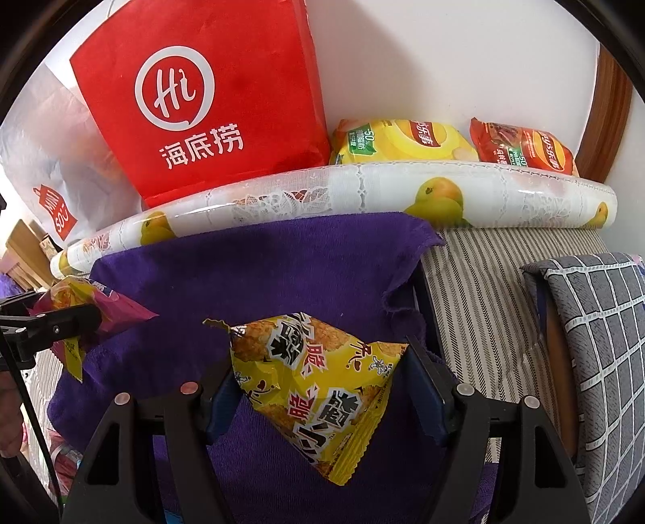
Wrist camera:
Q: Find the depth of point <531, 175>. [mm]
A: I'd say 158 mm.
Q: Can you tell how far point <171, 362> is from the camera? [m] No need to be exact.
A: It's about 0.16 m away.
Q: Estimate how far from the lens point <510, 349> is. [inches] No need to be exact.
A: Point <510, 349> sits about 5 in away.
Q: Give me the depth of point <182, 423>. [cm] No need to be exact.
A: I'd estimate 6 cm.
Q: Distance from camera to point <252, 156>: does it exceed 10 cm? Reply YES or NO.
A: YES
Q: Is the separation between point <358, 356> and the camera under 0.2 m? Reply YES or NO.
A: YES
